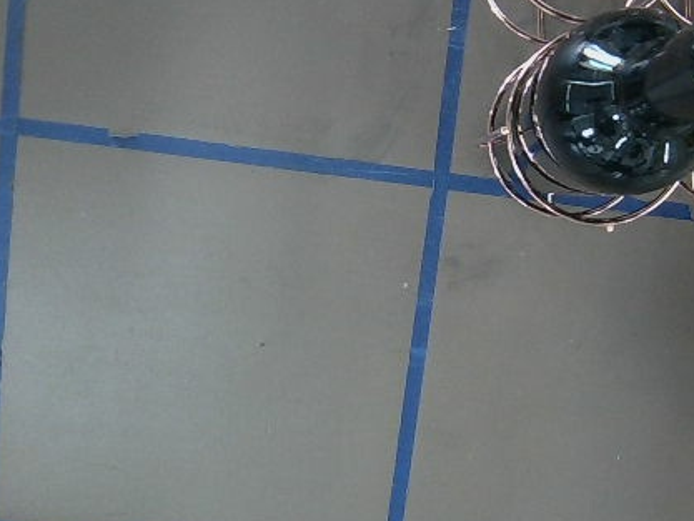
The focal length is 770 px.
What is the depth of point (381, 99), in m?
0.443
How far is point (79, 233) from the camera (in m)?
0.440
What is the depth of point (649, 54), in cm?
25.8
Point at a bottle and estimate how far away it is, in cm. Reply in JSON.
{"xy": [634, 90], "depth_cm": 26.4}
